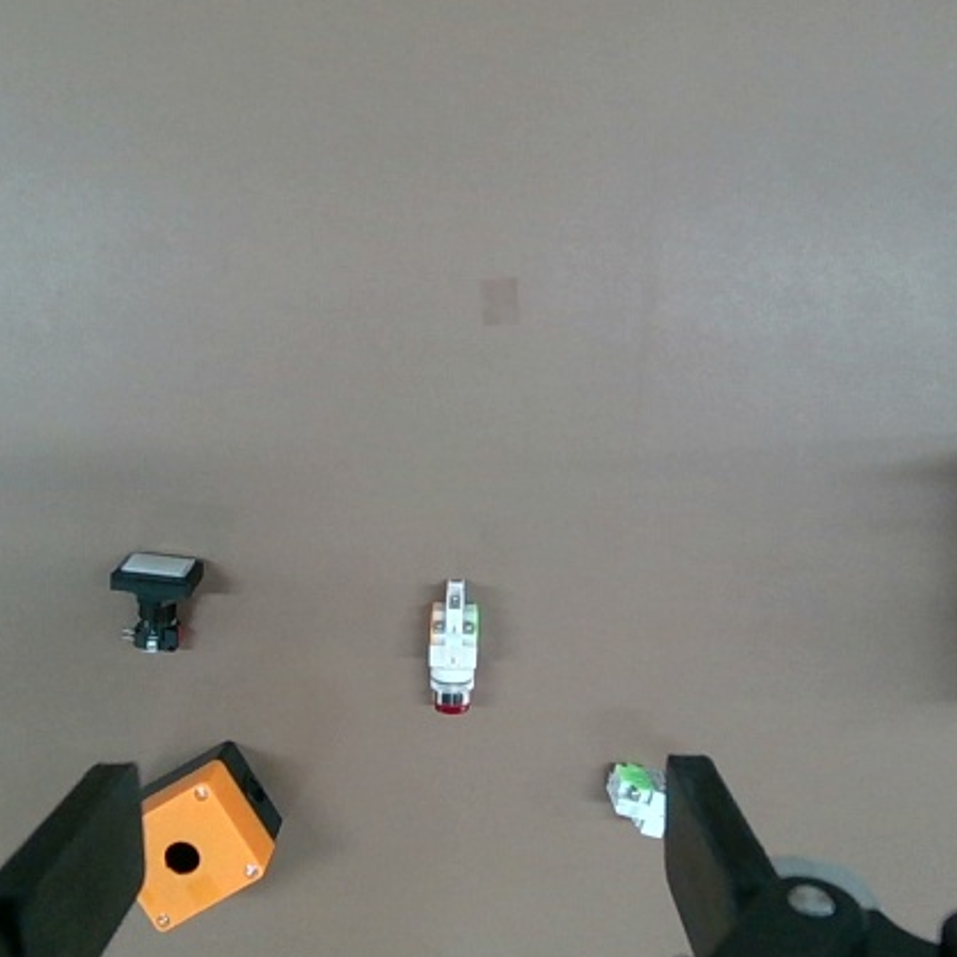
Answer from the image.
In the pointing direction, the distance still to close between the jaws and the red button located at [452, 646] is 38.7 centimetres.
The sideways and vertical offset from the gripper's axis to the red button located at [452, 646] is 0.2 centimetres right and 9.9 centimetres down.
